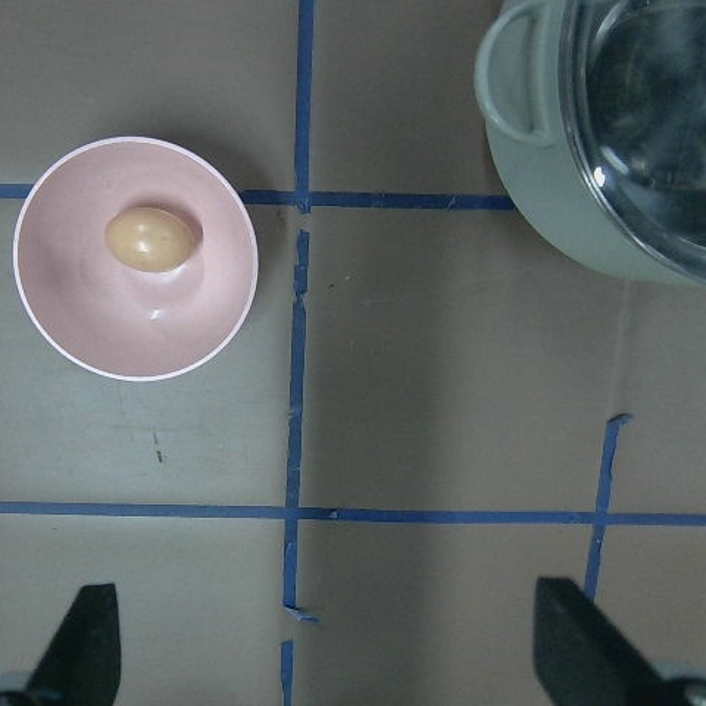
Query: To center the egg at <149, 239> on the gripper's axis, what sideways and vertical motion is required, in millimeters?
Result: 91 millimeters to the left / 103 millimeters up.
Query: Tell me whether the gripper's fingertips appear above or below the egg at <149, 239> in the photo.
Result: Below.
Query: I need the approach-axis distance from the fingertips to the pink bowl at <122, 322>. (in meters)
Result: Around 0.32 meters.
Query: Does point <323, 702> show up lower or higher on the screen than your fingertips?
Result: Lower.
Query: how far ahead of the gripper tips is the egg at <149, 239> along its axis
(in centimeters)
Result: Around 30 centimeters.
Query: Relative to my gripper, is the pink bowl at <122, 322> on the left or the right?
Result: Left.
